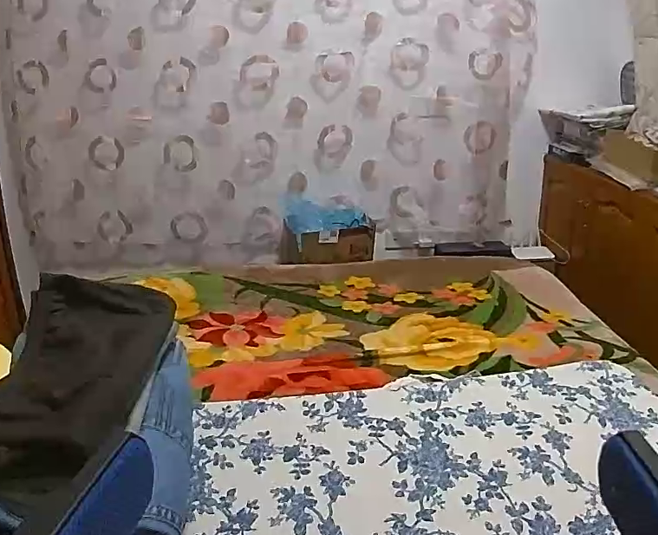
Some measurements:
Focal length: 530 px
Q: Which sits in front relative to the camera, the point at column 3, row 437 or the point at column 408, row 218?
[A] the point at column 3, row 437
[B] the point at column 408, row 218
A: [A] the point at column 3, row 437
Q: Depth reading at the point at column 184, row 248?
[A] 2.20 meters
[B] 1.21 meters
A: [A] 2.20 meters
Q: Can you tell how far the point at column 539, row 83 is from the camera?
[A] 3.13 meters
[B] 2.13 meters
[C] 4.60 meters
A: [B] 2.13 meters
